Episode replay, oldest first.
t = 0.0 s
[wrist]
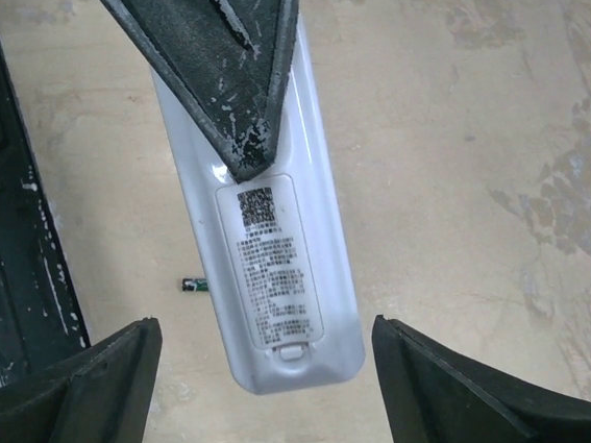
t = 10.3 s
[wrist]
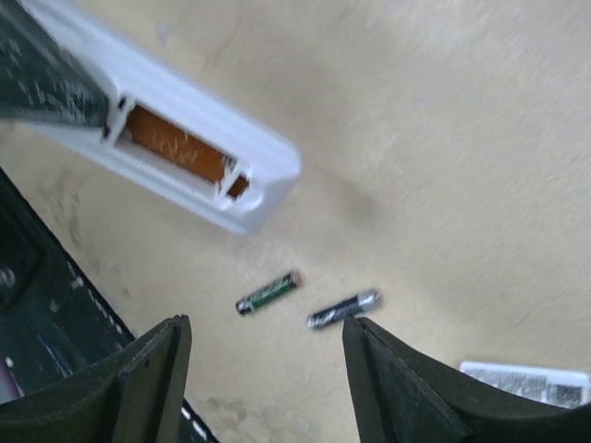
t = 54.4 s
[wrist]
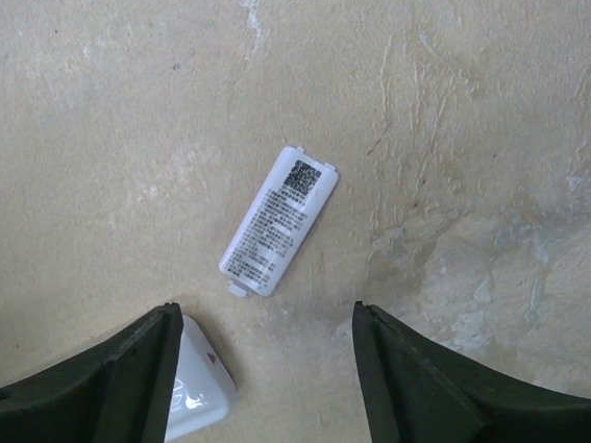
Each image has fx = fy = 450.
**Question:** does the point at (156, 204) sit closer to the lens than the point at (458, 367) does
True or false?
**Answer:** false

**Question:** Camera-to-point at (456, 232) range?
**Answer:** approx. 17.3 cm

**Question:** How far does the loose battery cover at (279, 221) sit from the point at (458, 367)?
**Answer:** approx. 9.5 cm

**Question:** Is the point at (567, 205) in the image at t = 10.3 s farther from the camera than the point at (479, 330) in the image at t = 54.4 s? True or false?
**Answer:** true

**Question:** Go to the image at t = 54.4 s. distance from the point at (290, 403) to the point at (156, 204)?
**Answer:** approx. 10.3 cm

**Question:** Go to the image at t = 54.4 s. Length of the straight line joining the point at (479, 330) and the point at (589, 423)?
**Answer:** approx. 14.5 cm

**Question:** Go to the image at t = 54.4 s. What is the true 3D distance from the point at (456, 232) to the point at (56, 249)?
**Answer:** approx. 16.6 cm

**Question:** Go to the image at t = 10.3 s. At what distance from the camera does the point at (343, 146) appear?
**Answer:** approx. 26.5 cm

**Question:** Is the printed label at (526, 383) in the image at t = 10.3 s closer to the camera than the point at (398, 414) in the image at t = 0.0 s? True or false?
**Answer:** false

